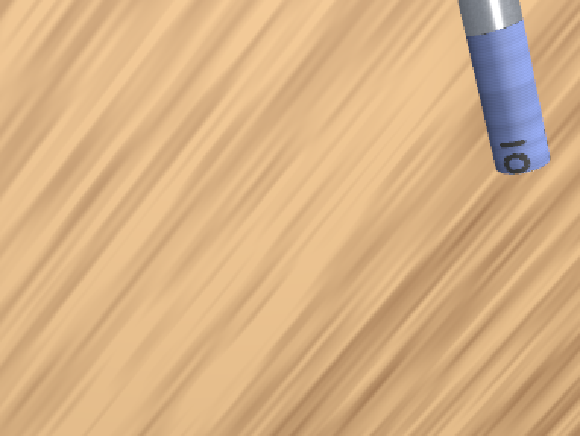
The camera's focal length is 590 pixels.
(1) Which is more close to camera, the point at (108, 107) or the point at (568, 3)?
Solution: The point at (108, 107).
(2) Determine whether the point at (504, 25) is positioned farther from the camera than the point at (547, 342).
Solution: No.
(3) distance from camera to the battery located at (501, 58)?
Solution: 118 millimeters.
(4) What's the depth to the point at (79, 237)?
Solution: 114 millimeters.
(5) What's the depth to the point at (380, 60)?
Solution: 122 millimeters.
